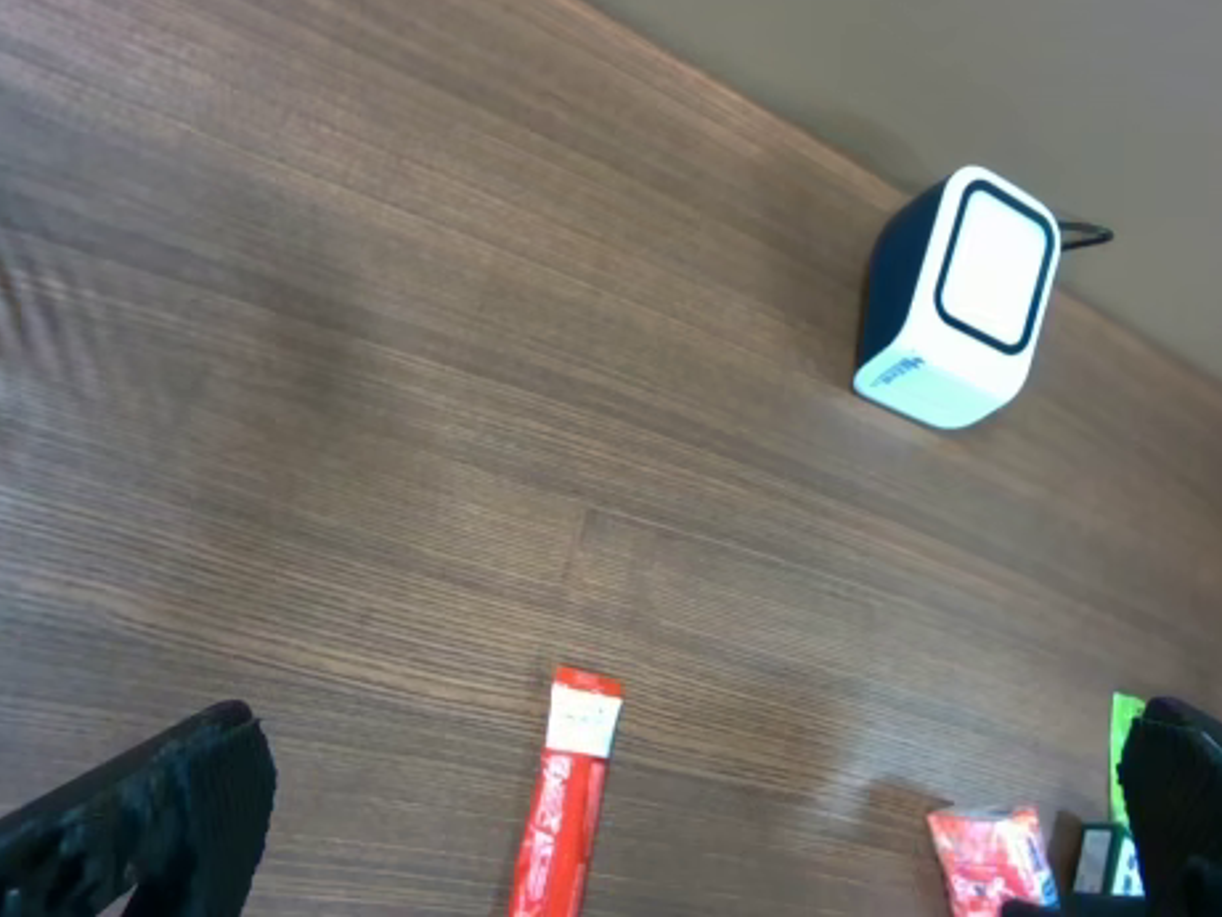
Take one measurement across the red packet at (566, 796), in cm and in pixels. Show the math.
True size ~ 2.7 cm
Opposite edges: (536, 790), (599, 803)
Size in the image = sqrt((599 - 536)**2 + (803 - 790)**2) = 64 px
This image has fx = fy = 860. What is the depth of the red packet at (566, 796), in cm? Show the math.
Distance = focal length * true size / size in the image = 860 * 2.7 / 64 = 36.3 cm
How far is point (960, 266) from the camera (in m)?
0.460
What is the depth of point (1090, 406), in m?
0.607
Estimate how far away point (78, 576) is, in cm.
29.3
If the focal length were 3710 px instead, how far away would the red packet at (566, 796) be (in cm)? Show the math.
Distance = focal length * true size / size in the image = 3710 * 2.7 / 64 = 156.5 cm
